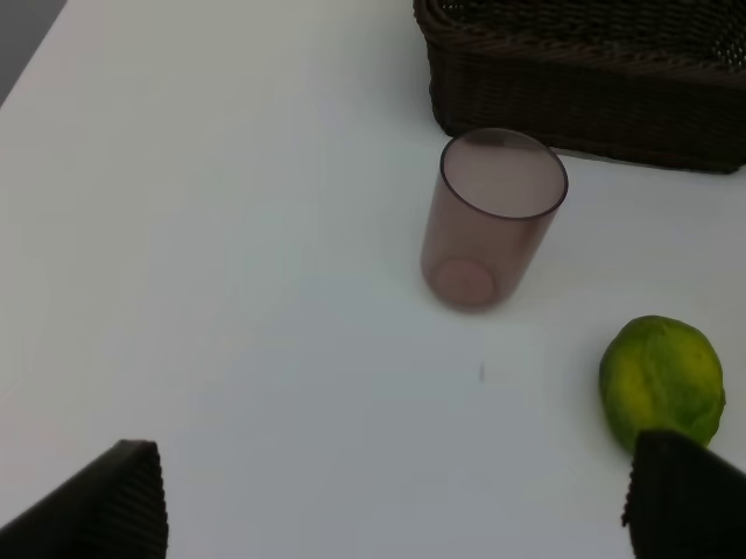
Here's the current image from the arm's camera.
> Consider the green fruit at (661, 372). Is the mauve cup at (501, 186) to its right or its left in the image?
Left
> which way does the dark brown basket at (633, 80) need to move to get to the mauve cup at (501, 186)? left or right?
Left
> The dark brown basket at (633, 80) doesn't move. Which direction in the frame, up or down, does the green fruit at (661, 372) have to travel to reach it?
Up
